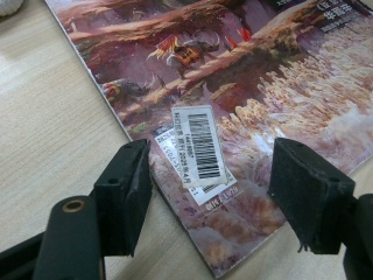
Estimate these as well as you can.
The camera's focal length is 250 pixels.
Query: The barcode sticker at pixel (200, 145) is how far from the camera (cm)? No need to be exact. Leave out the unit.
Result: 11
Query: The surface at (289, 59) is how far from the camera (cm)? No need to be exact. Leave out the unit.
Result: 15
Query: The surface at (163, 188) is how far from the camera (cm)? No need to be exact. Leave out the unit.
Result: 10
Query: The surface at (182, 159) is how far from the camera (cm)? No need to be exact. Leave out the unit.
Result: 11
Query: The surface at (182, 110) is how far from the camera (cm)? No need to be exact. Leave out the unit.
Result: 12
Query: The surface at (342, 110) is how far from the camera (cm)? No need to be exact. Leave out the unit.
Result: 13
